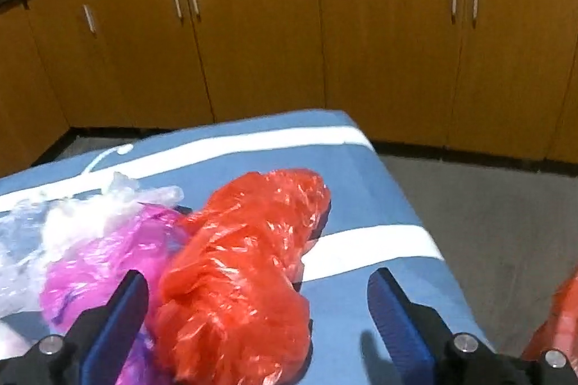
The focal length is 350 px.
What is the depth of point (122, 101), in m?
1.20
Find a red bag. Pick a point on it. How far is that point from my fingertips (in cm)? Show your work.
Where the fingertips would meet: pixel (262, 282), depth ≈ 12.9 cm
Red bag: pixel (228, 326), depth ≈ 12.9 cm
Ahead = object depth − fingertip depth = 12.9 − 12.9 = 0.0 cm
Right of the fingertips ≈ -1.3 cm
Down from the fingertips ≈ 1.9 cm
Straight-line distance = √(ahead² + right² + down²) = √(0.0² + (-1.3)² + 1.9²) = 2.3 cm
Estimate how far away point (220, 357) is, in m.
0.13
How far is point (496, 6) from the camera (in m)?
0.62
